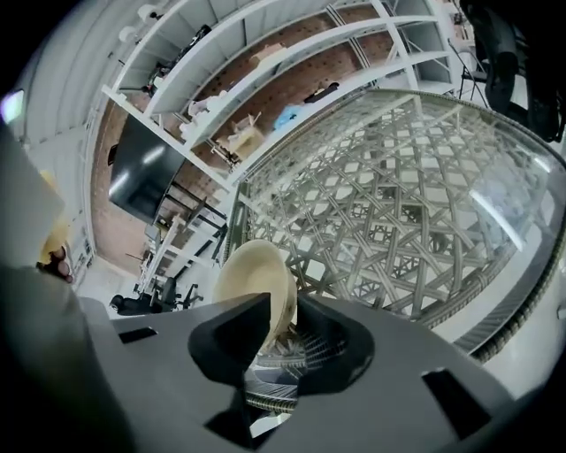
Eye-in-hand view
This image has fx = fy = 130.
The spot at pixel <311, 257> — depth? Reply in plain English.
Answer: Around 0.161 m.
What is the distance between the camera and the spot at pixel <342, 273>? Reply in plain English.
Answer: Somewhere near 0.127 m.
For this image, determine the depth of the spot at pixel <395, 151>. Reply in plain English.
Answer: 0.149 m, roughly.
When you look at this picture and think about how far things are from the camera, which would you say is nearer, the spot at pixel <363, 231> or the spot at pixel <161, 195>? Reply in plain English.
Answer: Should be the spot at pixel <363, 231>.
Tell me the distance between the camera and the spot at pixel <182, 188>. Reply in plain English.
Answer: It's about 1.210 m away.
